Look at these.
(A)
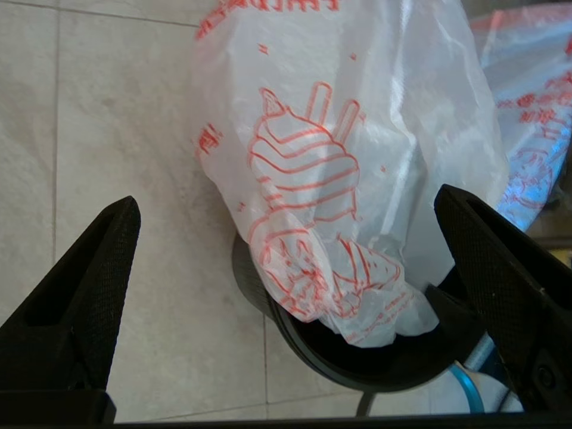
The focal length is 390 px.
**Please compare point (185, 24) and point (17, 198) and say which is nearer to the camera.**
Point (17, 198)

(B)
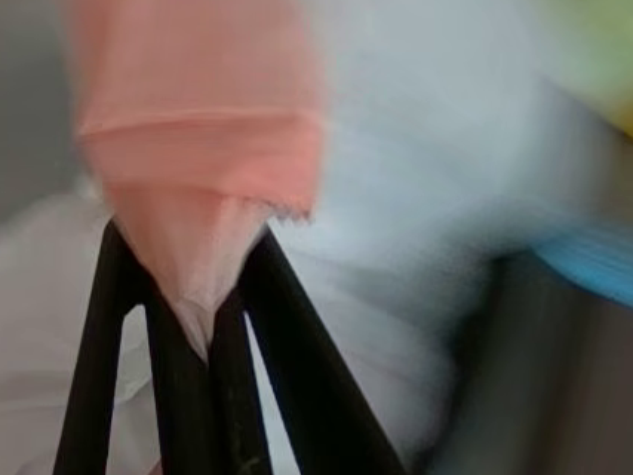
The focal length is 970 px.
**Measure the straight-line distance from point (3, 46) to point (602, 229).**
53.4 cm

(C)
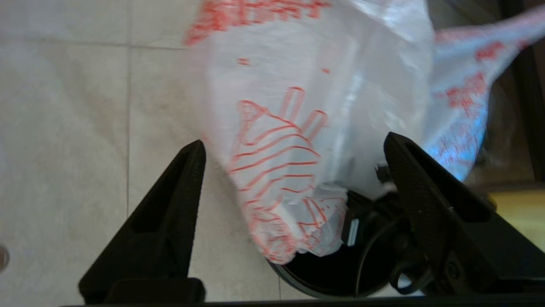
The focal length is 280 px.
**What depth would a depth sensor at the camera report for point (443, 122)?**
56.2 cm

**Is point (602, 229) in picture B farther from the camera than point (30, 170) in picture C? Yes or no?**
Yes

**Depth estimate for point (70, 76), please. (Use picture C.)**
57.7 cm

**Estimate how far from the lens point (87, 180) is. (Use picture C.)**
55.1 cm

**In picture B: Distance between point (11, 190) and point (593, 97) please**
50.9 cm

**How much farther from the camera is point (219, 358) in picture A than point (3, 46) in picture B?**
8.7 cm

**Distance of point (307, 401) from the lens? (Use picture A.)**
63.7 cm

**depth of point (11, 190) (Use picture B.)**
54.3 cm

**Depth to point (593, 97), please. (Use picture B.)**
85.7 cm

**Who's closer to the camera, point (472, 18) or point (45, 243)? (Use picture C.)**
Point (45, 243)

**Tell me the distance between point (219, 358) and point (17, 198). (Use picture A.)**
37.2 cm

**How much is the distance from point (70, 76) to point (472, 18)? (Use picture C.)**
113.3 cm

